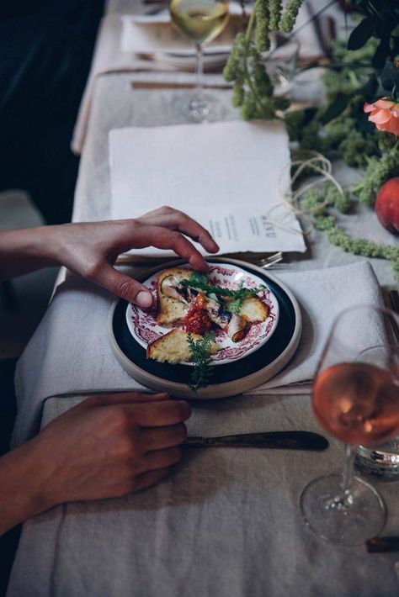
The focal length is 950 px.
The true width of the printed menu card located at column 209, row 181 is 18.2 cm.
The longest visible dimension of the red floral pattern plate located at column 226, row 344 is 15.3 cm.
